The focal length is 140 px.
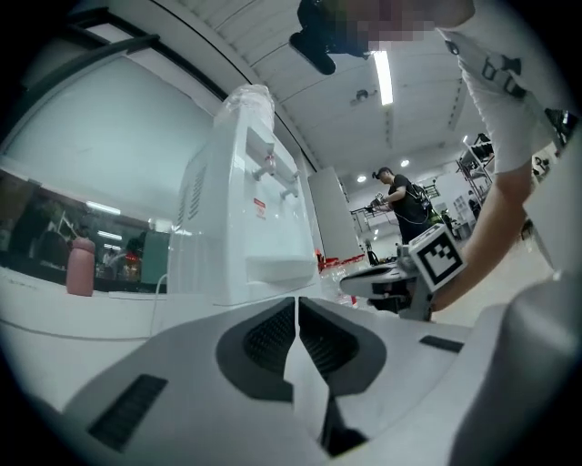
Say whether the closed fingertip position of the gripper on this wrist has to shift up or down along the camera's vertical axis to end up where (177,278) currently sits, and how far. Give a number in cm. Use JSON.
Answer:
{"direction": "down", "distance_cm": 3.9}

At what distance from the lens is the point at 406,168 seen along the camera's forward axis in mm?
3317

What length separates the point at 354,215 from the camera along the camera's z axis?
236.0 centimetres

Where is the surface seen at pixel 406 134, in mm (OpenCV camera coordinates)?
(2553, -2232, 2196)

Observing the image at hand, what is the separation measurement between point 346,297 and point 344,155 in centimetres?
319.4

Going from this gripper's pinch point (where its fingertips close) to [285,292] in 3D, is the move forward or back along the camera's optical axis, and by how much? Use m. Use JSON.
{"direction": "forward", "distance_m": 0.107}

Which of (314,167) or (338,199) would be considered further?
(314,167)

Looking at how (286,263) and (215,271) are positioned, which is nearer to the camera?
(215,271)

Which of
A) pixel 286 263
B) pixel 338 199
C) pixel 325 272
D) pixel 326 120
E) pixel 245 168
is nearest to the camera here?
pixel 286 263

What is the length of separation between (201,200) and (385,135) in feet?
12.050

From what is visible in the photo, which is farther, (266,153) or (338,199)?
(338,199)

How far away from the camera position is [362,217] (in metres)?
2.308

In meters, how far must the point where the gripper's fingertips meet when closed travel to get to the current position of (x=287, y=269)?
0.106

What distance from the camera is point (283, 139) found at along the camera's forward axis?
6.961 feet

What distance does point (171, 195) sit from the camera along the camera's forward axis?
25.61 inches

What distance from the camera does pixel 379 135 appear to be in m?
2.327

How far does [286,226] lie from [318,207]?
4.996 ft

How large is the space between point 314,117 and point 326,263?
2480 millimetres

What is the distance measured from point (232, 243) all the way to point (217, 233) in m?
0.030

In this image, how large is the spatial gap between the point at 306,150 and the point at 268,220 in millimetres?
2785

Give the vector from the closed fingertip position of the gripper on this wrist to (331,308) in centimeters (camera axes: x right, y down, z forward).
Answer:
(1.9, 0.2, -2.1)

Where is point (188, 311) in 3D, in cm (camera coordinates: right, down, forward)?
(-17.4, 13.2, 17.6)

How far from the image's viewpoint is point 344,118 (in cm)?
202.2

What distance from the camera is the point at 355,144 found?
8.521 ft

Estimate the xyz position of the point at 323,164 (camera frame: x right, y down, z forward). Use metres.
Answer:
(0.725, -1.671, 3.135)

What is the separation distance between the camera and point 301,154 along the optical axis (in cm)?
231.0

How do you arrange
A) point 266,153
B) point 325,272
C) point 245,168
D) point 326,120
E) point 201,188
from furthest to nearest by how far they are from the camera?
point 326,120 → point 325,272 → point 266,153 → point 245,168 → point 201,188
